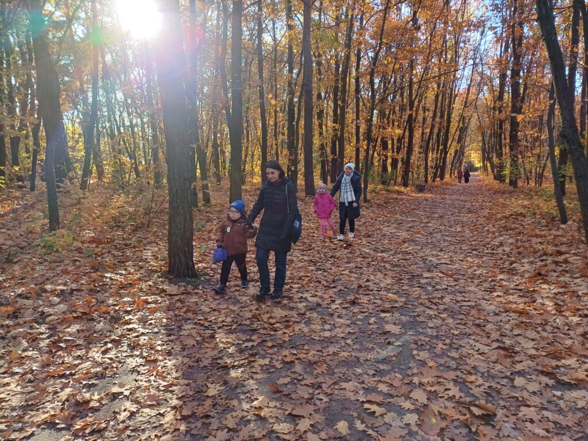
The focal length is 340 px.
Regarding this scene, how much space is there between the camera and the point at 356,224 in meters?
12.2

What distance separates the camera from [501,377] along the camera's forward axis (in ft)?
11.6

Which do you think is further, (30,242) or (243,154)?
(243,154)

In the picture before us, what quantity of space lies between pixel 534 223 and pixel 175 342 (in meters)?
10.4

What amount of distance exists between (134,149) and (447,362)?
82.7 ft

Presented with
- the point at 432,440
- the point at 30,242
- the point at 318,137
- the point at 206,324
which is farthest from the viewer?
the point at 318,137

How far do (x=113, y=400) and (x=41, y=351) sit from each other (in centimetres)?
149

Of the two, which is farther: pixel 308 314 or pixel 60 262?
pixel 60 262

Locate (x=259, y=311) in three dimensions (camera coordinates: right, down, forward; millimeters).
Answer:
(-527, 1404, 5293)

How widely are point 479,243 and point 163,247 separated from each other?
838 centimetres

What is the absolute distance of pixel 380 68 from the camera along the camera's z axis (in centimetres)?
1666

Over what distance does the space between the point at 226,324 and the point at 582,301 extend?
16.9ft

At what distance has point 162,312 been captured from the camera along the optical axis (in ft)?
17.1

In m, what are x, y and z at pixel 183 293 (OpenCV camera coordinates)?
(-1.91, 1.27, 5.94)

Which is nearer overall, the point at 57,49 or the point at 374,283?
the point at 374,283

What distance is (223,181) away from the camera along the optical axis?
104 feet

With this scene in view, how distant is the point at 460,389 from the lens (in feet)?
11.1

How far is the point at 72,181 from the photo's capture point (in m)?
11.4

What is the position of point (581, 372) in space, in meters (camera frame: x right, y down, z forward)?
(2.93, 1.55, 3.49)

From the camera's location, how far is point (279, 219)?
17.7ft

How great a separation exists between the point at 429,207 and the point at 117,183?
15285 mm

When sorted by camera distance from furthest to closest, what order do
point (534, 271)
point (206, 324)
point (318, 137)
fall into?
point (318, 137)
point (534, 271)
point (206, 324)

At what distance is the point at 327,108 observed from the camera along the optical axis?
2733 cm
